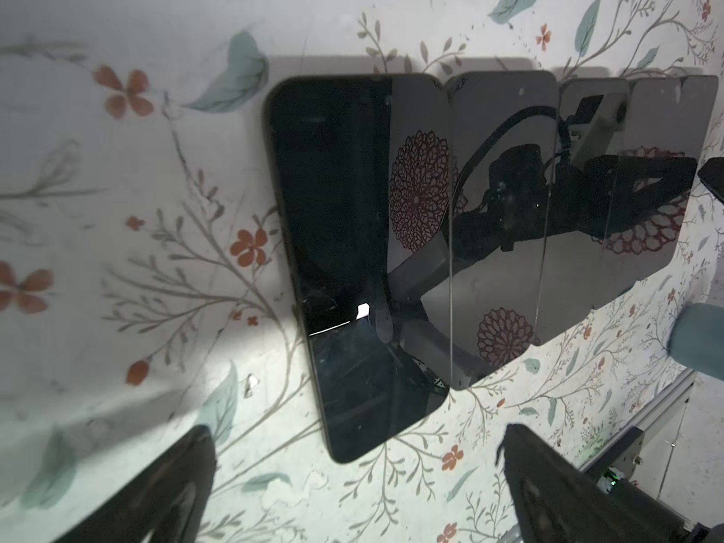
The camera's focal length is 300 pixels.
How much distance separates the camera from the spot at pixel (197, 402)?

0.107 m

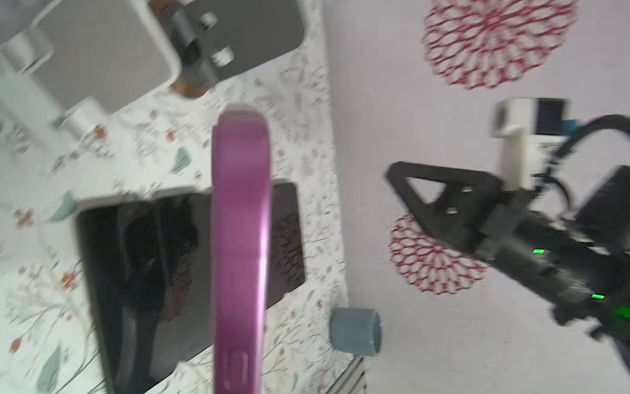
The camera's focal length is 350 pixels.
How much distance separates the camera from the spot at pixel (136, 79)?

0.201 m

